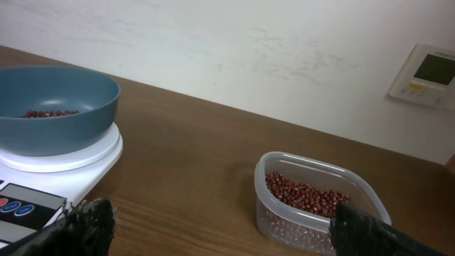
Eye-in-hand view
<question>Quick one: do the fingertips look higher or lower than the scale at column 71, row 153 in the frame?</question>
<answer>lower</answer>
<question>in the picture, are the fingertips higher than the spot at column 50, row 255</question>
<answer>yes</answer>
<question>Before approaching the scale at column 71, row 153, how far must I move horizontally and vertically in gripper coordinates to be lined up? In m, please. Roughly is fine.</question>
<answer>0.20 m left and 0.08 m down</answer>
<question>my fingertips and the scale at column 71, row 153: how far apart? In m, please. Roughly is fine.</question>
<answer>0.27 m</answer>
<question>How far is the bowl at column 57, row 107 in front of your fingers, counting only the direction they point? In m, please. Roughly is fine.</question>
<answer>0.27 m</answer>
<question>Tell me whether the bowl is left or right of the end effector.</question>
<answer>left</answer>
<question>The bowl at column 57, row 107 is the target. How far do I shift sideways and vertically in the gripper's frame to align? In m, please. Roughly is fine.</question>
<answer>0.27 m left and 0.05 m down</answer>
